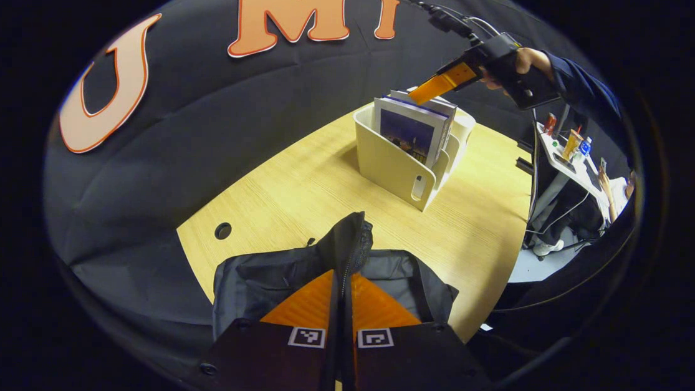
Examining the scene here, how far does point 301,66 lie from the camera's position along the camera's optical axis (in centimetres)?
44.2

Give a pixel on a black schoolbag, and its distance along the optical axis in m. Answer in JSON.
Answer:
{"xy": [266, 274], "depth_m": 0.330}

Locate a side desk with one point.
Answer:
(581, 171)

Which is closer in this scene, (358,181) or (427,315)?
(427,315)

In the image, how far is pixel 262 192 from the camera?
1.785ft

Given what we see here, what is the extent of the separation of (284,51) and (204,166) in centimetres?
41.6

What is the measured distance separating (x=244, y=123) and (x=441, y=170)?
53.4cm

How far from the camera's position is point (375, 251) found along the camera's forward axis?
0.370 meters

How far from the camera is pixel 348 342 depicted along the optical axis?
6.3 cm

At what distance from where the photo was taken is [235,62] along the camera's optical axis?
0.303 metres

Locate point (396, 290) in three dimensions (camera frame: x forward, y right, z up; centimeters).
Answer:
(32.1, 9.2, -19.9)

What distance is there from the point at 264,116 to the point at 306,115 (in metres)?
0.161

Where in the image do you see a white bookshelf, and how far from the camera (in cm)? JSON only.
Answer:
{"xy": [394, 167], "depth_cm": 44.4}

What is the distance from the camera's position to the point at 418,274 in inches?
12.50

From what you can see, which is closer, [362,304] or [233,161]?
[362,304]

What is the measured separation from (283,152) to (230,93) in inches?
12.62

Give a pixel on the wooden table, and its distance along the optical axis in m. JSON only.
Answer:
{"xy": [291, 192], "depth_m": 0.538}

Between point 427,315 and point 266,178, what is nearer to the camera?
point 427,315

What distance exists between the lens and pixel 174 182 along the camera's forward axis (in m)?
0.388

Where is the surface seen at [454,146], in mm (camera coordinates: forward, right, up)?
(473, 291, 149)

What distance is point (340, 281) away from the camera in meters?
0.119
